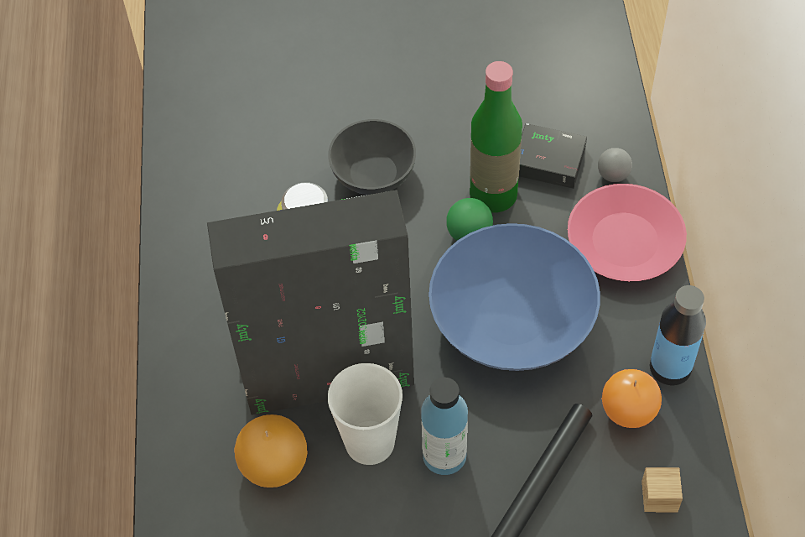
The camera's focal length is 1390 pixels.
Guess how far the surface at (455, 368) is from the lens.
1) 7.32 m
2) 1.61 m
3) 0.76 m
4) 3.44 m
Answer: 2
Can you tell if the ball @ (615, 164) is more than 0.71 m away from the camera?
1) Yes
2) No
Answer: 1
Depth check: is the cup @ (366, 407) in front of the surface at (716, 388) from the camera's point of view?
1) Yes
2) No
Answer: 1
